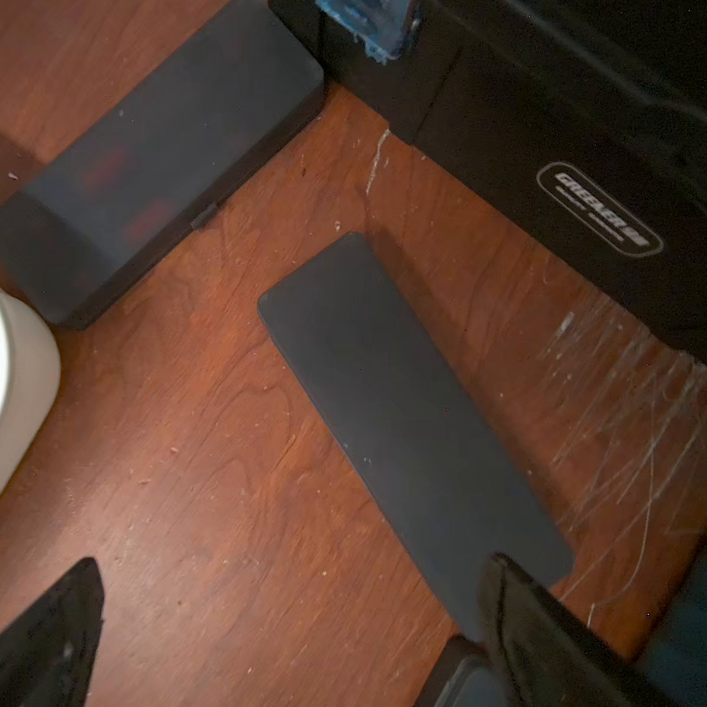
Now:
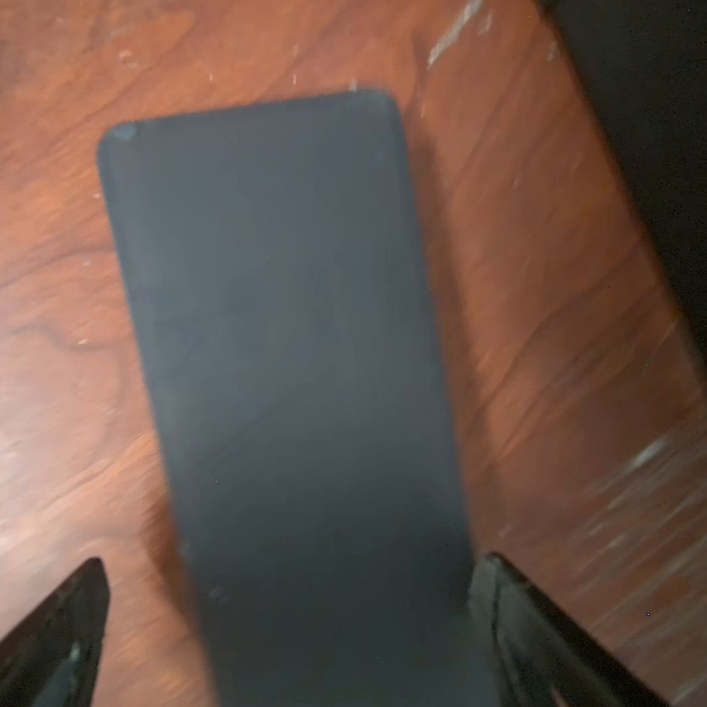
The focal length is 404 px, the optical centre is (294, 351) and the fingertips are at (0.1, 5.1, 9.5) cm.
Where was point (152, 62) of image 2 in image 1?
[249, 257]
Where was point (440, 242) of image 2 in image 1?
[407, 268]
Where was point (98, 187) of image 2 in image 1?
[247, 319]
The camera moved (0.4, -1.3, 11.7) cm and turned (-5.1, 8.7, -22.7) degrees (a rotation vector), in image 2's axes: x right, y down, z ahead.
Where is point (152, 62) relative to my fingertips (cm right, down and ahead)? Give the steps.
In image 1: (249, 257)
Lens distortion: small
With the camera's turn undone = (249, 257) rotated by (5.1, -8.7, 22.7) degrees = (234, 193)
Disparity in y = 193 - 62 = 131 px
Pixels from centre = 193 - 351 = -158 px
Depth = (focal length * move down - pixels from centre * move ahead) / disparity = (404 * (-1.3) - (-158) * 11.7) / 131 = (-525.2 - (-1848.6)) / 131 = 1323.4 / 131 = 10.1 cm
Right of the camera: about -3.5 cm
Down from the camera: about -6.7 cm
From the fingertips = (right, down, depth) - fingertips = (-3.5, -6.7, 10.1) - (0.1, 5.1, 9.5) = (-3.6, -11.8, 0.6) cm
Would the fingertips close on that exact spot? no
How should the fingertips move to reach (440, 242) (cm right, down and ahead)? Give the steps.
In image 1: (407, 268)
Lens distortion: small
With the camera's turn undone = (407, 268) rotated by (5.1, -8.7, 22.7) degrees = (375, 272)
Disparity in x = 375 - 440 = -65 px
Pixels from centre = 375 - 294 = 81 px
Depth = (focal length * move right - pixels from centre * move ahead) / disparity = (404 * 0.4 - 81 * 11.7) / (-65) = (161.6 - 947.7) / (-65) = -786.1 / (-65) = 12.1 cm
Right of the camera: about 4.4 cm
Down from the camera: about -3.0 cm
From the fingertips = (right, down, depth) - fingertips = (4.4, -3.0, 12.1) - (0.1, 5.1, 9.5) = (4.3, -8.1, 2.6) cm
Would the fingertips close on that exact spot? no
